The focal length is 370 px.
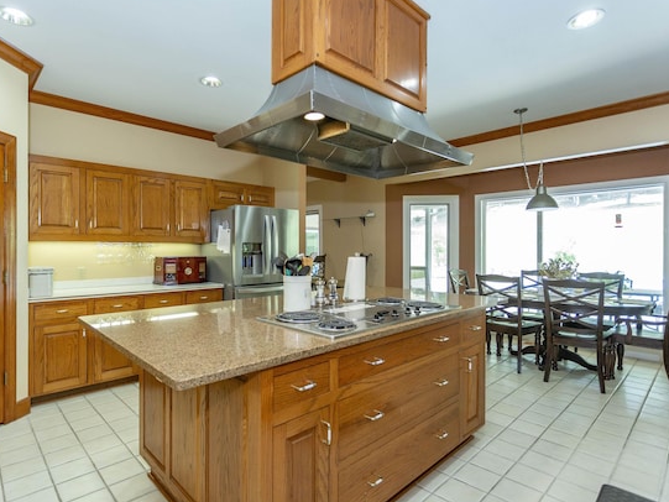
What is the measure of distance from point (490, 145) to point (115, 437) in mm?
4824

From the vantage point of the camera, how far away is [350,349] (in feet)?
5.18

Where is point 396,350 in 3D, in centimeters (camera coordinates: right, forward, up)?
(30, 182, -49)

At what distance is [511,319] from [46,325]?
14.7ft

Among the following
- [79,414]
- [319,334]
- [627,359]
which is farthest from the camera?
[627,359]

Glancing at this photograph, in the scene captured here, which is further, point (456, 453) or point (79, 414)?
point (79, 414)

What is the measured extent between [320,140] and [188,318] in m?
1.22

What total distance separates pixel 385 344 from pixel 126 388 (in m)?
2.85

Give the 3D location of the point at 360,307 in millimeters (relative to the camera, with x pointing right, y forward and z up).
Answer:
(155, 2272, -345)

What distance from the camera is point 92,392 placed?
10.8 ft

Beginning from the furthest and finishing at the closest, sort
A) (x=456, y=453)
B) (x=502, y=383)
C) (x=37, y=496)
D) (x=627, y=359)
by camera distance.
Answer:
(x=627, y=359) → (x=502, y=383) → (x=456, y=453) → (x=37, y=496)

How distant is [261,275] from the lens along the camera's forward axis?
13.6 feet

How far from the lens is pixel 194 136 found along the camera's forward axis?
437 centimetres

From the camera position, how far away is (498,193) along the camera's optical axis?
5483mm

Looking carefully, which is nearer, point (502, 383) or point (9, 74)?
point (9, 74)

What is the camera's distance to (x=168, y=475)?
1.80m

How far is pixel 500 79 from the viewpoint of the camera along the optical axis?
10.5 ft

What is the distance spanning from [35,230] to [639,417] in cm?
513

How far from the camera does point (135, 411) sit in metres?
2.90

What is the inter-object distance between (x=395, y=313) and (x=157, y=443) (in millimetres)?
1418

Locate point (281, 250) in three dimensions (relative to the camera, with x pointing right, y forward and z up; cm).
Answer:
(-63, 429, 1)

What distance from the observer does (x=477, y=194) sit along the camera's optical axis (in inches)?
224

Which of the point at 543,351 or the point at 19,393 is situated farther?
the point at 543,351
